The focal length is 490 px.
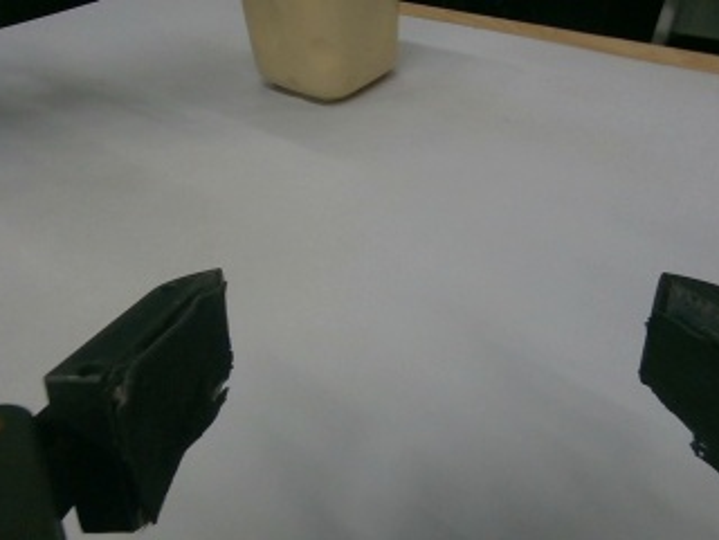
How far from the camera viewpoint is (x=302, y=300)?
0.202 metres

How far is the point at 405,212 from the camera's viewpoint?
0.238 m

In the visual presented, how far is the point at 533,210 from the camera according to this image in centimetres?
23.3

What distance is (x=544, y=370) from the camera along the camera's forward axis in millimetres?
169

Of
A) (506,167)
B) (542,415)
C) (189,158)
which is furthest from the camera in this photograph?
(189,158)

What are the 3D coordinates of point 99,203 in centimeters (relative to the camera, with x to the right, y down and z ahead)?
(-13.6, -3.5, 26.3)

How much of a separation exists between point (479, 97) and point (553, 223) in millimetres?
137

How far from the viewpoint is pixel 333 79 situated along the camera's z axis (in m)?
0.312

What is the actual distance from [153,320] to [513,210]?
0.643ft

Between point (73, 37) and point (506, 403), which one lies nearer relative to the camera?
point (506, 403)

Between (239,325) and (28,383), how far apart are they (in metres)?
0.076

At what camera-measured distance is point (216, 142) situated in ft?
0.991

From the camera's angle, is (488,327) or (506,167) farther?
(506,167)

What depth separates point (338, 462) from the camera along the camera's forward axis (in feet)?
0.497

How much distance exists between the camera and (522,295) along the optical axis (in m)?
0.194

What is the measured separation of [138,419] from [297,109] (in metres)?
0.292

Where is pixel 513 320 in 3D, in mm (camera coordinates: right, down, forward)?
(59, 19, 185)

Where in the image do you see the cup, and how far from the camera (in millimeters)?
[320,46], 297 millimeters
